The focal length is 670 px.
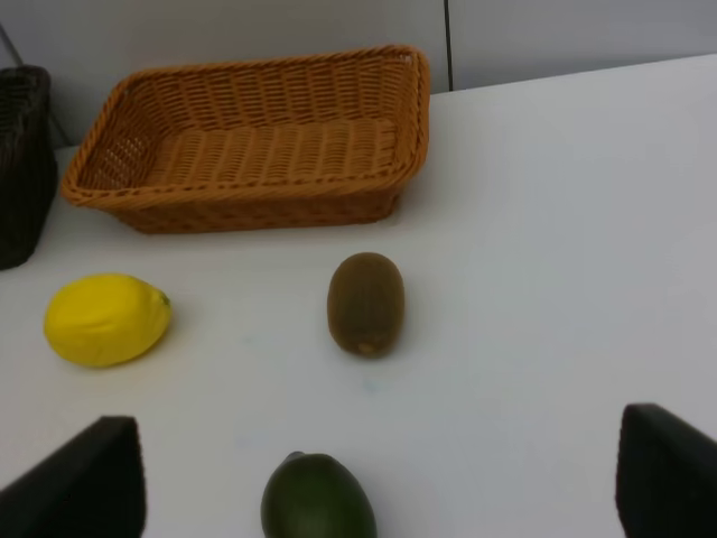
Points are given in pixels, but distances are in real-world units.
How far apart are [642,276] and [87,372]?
0.399 m

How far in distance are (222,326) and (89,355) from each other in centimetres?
9.2

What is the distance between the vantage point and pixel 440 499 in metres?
0.387

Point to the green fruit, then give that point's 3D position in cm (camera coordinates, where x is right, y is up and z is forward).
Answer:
(319, 502), at (-1.8, -11.5, 34.2)

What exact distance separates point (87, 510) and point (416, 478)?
1.048 feet

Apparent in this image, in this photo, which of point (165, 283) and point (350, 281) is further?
point (165, 283)

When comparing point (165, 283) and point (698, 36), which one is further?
point (698, 36)

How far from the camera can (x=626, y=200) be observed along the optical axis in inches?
20.62

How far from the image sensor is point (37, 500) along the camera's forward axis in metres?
0.089

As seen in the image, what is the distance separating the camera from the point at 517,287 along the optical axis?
48.2 cm

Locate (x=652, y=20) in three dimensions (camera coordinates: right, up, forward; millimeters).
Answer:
(271, 232, 624)

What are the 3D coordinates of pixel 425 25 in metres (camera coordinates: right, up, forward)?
(0.064, 0.231, 0.633)

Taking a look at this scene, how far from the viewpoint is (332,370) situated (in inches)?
18.06

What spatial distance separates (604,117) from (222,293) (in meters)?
0.362

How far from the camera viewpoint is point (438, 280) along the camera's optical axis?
49.8 centimetres

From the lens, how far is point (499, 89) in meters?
0.651

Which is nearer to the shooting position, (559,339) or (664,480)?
(664,480)

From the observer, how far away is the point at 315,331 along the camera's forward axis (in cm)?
48.4
